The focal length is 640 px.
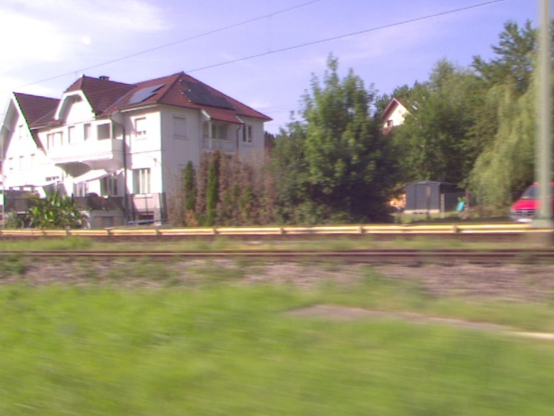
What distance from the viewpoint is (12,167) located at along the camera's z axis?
65.5 meters

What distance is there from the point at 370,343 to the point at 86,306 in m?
4.15

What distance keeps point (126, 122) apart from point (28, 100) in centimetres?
1671

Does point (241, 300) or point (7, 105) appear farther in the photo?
point (7, 105)

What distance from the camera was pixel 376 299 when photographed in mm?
7902

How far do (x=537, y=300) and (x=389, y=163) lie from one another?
901 inches

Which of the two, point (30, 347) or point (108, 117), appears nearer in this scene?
point (30, 347)

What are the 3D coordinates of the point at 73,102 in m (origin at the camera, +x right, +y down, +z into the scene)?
(-15.60, -7.97, 54.32)

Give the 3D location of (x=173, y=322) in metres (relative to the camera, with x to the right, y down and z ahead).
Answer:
(-1.08, 1.19, 7.15)

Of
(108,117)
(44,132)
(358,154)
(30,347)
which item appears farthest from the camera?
(44,132)

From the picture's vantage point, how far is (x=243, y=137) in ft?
174

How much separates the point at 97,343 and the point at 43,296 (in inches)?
183

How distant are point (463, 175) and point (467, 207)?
7914 millimetres

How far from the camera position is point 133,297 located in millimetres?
9822

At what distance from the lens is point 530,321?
642 centimetres

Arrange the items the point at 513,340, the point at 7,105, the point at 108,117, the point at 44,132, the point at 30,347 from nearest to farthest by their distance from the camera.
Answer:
the point at 513,340 < the point at 30,347 < the point at 108,117 < the point at 44,132 < the point at 7,105

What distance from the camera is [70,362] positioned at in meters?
5.44

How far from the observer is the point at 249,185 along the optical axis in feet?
109

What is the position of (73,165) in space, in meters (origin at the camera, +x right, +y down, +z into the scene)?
(-16.31, -3.28, 56.51)

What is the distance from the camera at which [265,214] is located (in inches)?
1272

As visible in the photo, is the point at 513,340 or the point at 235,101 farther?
the point at 235,101

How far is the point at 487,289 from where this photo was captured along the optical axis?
25.7 feet

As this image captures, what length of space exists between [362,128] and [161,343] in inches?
943
